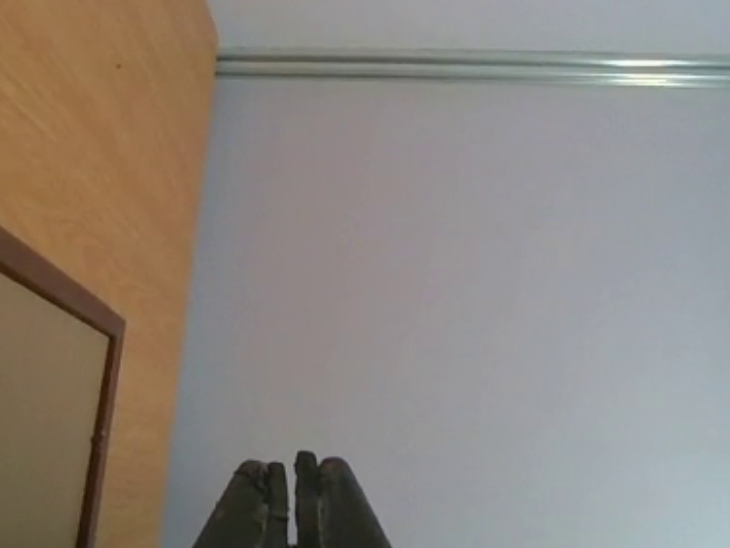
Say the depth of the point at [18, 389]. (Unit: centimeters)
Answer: 39.6
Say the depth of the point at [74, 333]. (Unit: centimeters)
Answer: 47.1
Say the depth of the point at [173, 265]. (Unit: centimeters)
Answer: 73.0
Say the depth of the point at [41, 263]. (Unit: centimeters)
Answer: 41.0
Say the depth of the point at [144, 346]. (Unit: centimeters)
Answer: 64.8
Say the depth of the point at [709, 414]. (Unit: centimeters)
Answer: 79.5
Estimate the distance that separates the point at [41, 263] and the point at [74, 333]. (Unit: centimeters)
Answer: 7.4
